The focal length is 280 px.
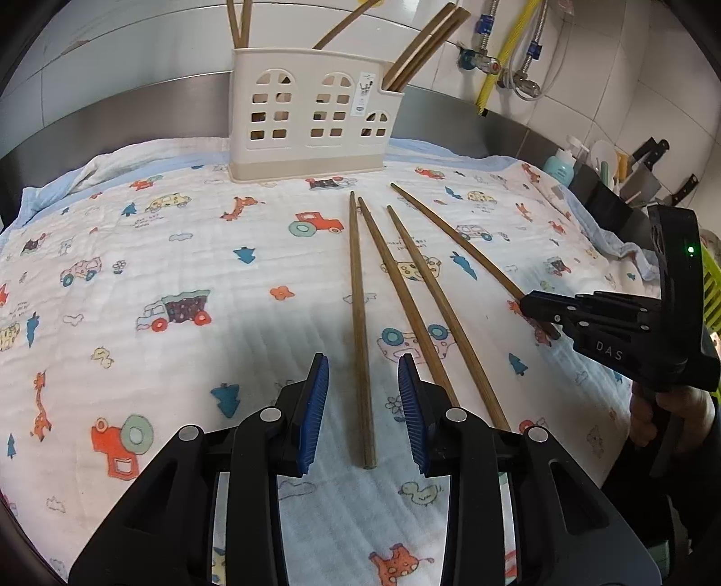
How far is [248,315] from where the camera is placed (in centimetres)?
15.6

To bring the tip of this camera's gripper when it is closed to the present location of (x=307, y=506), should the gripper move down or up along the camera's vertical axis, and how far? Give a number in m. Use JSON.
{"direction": "down", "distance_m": 0.061}

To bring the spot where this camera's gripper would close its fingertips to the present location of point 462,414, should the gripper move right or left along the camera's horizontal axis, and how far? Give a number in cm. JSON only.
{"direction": "right", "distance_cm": 3.0}

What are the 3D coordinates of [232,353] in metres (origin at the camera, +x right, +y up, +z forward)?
(-0.072, -0.034, 0.137)

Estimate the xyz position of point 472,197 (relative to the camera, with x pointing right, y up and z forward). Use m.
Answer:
(0.149, 0.129, 0.344)

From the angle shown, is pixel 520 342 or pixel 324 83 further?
pixel 324 83

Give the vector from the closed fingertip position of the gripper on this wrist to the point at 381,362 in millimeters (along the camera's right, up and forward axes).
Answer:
(10, -5, 24)

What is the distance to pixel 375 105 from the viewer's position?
255mm

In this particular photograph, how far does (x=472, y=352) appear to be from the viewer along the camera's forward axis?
166 millimetres

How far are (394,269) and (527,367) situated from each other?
12.3cm

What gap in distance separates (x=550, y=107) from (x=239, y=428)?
78.2cm

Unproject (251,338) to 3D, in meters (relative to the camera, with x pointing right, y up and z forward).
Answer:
(-0.063, -0.026, 0.146)

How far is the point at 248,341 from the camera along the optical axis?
14.4 cm

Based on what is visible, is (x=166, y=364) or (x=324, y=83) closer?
(x=166, y=364)

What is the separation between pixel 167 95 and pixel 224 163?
139 millimetres

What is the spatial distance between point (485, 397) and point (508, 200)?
0.338 m

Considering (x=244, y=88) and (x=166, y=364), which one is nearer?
(x=166, y=364)

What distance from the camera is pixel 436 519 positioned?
0.097 meters

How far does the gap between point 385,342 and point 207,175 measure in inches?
10.35

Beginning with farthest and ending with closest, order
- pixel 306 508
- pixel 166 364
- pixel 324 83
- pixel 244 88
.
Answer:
pixel 324 83
pixel 244 88
pixel 166 364
pixel 306 508

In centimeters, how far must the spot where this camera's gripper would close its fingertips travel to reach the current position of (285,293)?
7.3

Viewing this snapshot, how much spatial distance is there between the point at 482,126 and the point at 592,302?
463 mm

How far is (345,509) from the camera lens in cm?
9.7

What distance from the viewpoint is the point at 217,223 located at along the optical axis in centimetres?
20.5

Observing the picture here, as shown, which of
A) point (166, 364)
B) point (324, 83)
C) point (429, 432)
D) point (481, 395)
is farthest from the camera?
point (324, 83)

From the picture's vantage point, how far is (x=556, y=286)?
24.9cm

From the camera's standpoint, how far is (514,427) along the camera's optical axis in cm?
13.7
